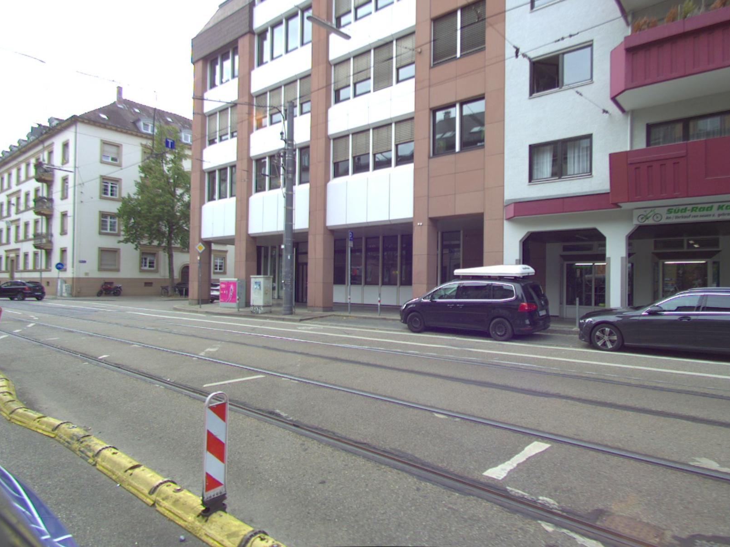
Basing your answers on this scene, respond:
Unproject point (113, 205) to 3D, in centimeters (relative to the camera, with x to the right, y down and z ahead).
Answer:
(-2297, -603, 4287)

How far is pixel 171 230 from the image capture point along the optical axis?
1643 inches

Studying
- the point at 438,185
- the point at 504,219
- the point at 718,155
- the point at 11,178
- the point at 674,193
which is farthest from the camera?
the point at 11,178

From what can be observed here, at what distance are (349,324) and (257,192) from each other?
36.2 feet

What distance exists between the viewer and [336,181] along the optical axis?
67.8 feet

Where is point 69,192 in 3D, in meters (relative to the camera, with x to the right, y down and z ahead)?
(-26.40, -7.07, 42.04)

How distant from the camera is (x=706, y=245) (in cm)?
1714

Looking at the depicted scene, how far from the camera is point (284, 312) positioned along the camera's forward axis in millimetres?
22200

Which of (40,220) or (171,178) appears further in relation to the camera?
(40,220)

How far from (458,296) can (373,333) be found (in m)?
3.02

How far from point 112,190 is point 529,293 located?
45286mm

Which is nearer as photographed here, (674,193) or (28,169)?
(674,193)

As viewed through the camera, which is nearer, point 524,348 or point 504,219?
point 524,348

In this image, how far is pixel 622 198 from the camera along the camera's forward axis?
1152cm

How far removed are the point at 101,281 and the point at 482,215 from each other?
38.1 metres

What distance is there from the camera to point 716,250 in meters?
14.3

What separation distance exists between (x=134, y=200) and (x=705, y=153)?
45.2 metres

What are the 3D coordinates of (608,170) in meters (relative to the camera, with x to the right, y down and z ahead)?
(7.10, -2.91, 12.91)

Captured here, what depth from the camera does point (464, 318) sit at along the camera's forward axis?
13008mm

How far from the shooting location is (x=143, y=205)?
38.9 meters

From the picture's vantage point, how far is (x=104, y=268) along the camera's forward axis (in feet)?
139

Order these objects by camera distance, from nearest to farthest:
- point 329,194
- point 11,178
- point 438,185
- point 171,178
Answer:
point 438,185 → point 329,194 → point 171,178 → point 11,178

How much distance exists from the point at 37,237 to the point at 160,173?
1926 cm
